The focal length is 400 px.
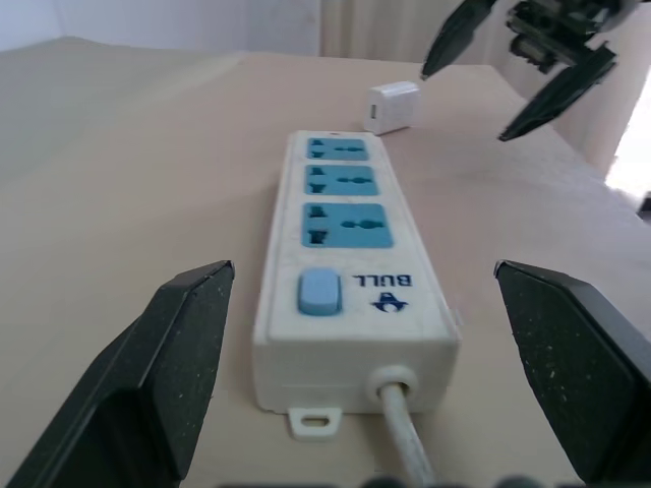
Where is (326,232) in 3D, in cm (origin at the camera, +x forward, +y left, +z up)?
(15.2, 0.0, 0.5)

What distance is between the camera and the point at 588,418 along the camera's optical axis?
2.65 inches

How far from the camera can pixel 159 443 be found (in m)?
0.063

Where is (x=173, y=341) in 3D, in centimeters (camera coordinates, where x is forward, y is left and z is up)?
(6.7, 2.5, -1.6)

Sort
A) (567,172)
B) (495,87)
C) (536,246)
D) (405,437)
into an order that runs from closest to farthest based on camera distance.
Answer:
(405,437), (536,246), (567,172), (495,87)

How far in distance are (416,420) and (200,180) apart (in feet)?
0.667

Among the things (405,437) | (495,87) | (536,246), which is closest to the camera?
(405,437)

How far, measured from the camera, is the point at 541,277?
8.4 centimetres

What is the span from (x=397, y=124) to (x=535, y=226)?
16.4 centimetres

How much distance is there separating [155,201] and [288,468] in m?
0.182

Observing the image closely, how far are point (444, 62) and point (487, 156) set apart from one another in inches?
3.15

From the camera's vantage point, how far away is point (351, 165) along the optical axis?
20.3 cm

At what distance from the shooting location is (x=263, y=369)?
117 millimetres

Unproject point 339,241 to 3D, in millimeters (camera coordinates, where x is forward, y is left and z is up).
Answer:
(147, -5, 2)

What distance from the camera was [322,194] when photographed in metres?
0.177

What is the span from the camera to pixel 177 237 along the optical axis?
0.698ft

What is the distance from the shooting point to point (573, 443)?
0.234 ft

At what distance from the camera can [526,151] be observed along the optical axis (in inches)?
12.49

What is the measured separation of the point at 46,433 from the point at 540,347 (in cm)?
8.7

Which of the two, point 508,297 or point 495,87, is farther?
point 495,87

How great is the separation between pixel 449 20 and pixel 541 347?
9.95 inches

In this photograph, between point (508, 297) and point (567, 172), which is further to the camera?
point (567, 172)

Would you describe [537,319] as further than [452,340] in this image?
No
